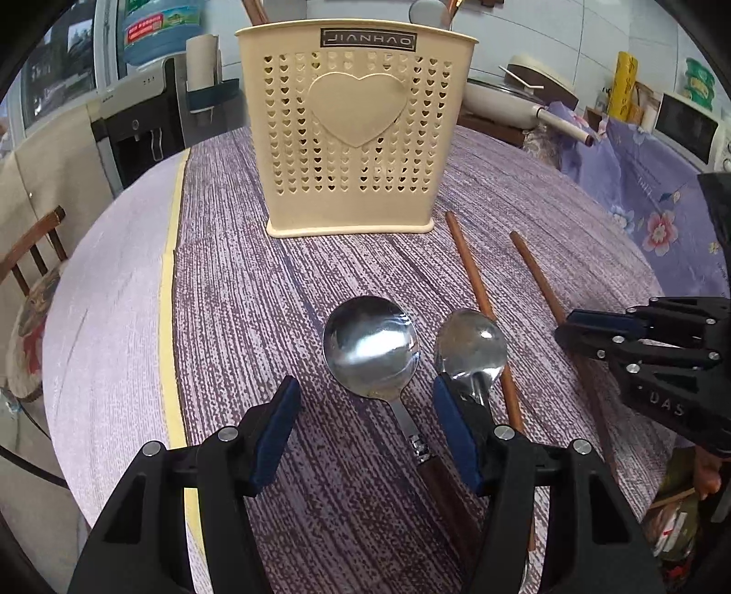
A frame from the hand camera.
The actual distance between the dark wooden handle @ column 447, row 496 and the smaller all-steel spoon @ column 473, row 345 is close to 71 mm.
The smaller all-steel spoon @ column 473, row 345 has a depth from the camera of 127 mm.
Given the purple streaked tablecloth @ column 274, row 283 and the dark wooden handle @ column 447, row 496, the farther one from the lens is the purple streaked tablecloth.
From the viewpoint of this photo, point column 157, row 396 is 112 mm away.
